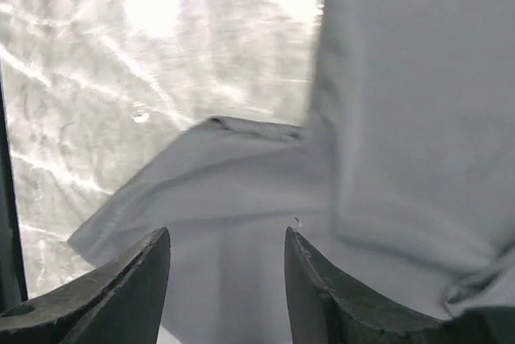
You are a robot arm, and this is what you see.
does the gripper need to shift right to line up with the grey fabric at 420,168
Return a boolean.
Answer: True
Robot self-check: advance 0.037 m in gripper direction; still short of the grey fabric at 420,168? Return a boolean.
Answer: True
